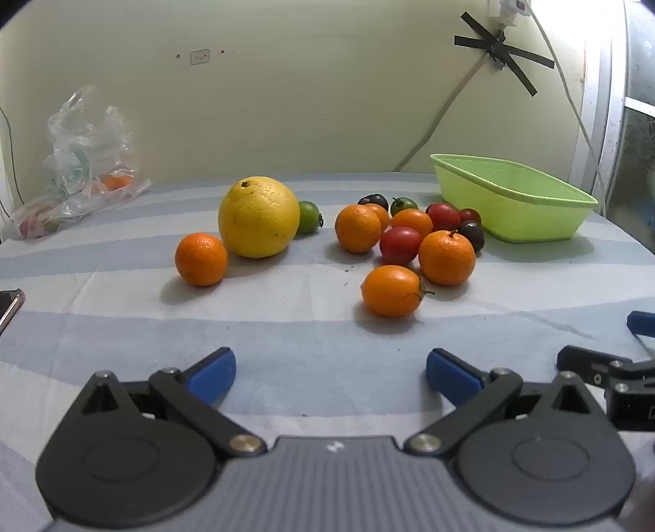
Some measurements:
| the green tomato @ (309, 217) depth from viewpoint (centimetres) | 26.3 |
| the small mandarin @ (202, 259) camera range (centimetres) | 19.3 |
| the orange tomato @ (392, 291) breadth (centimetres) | 3.6 |
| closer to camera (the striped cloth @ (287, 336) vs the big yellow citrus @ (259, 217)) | striped cloth |
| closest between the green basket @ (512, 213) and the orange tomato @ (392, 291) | orange tomato |
